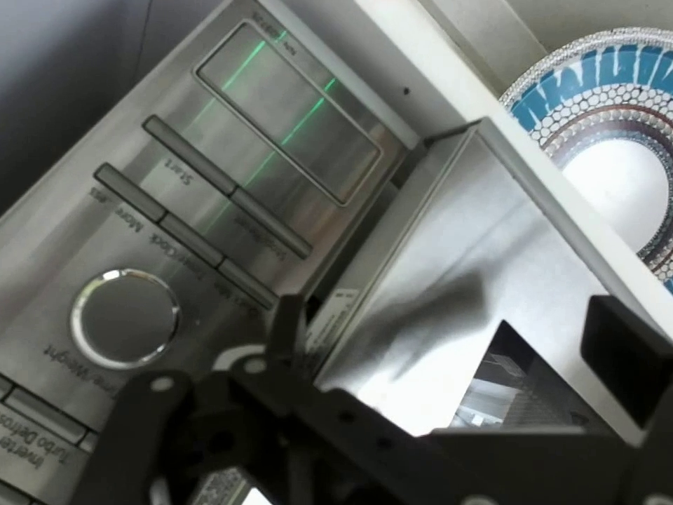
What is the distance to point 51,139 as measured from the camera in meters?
0.288

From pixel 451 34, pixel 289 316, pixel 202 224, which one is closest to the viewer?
pixel 289 316

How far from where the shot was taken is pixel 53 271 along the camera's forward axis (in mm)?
147

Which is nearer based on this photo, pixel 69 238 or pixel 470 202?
pixel 69 238

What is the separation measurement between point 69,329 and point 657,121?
705mm

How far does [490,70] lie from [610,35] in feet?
0.532

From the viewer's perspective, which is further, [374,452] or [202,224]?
[202,224]

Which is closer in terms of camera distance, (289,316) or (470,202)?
(289,316)

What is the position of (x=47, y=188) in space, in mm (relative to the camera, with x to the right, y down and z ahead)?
(-82, -18, 148)

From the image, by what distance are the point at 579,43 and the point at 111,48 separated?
52.0cm

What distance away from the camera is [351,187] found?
0.639ft

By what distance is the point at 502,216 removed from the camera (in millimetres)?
202

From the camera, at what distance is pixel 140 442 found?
0.090 meters

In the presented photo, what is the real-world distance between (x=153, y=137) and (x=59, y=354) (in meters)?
0.070

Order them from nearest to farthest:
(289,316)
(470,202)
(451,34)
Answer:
(289,316)
(470,202)
(451,34)

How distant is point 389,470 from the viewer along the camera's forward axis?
0.077 meters

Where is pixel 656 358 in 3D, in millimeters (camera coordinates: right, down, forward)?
(78, 26, 123)

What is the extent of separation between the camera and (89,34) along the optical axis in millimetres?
228

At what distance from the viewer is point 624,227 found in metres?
0.666

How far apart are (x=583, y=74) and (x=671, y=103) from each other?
0.131m

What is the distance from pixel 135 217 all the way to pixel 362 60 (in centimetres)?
11.1

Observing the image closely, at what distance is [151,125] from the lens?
162 millimetres

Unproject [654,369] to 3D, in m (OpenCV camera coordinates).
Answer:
(0.077, 0.028, 0.124)
